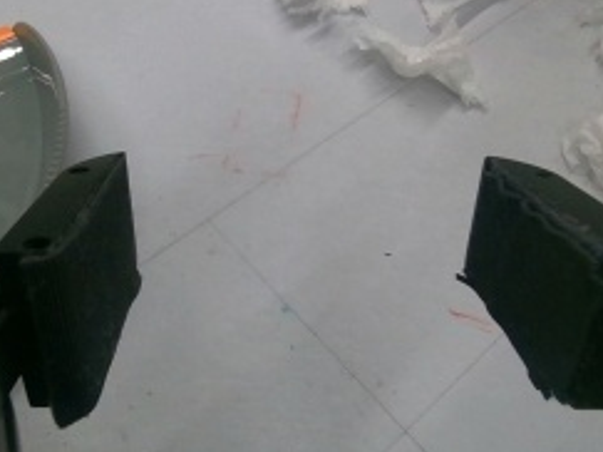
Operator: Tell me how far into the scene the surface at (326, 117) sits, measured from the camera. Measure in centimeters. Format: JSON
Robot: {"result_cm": 21}
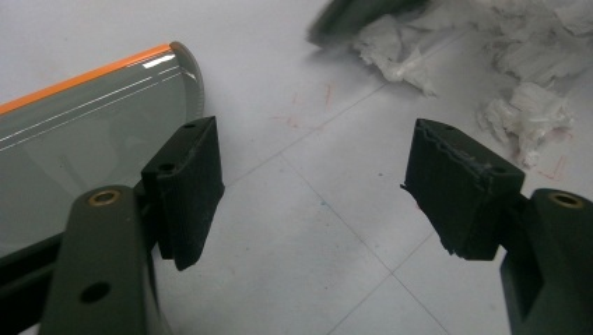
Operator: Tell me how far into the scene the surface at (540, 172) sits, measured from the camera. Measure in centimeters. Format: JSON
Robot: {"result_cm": 18}
